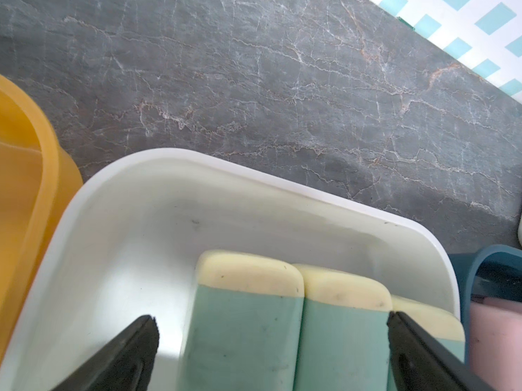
[request] How far in front of the tool tip does the dark blue bin at (521, 265) sit along the gripper's pointing direction, ignoring sideways offset?
Options: 10.8 centimetres | 21.3 centimetres
[reply] 10.8 centimetres
[request] Tell me the sideways offset of the dark blue bin at (521, 265) relative to the end effector.
Options: 23.0 centimetres right | 23.0 centimetres left
[reply] 23.0 centimetres right
